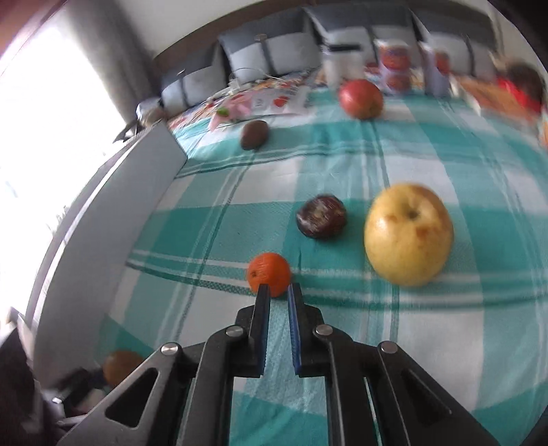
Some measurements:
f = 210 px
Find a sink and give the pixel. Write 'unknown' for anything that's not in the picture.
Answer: unknown
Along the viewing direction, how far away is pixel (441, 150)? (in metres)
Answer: 0.187m
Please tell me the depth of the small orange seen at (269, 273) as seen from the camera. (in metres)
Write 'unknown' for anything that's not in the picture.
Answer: 0.142m
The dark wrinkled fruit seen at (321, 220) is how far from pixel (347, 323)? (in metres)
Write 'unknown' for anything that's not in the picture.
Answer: 0.077m
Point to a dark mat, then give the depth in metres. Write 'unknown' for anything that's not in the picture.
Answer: unknown
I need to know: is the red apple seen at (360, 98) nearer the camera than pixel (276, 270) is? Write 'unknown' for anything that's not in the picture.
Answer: no
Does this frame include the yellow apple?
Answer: yes
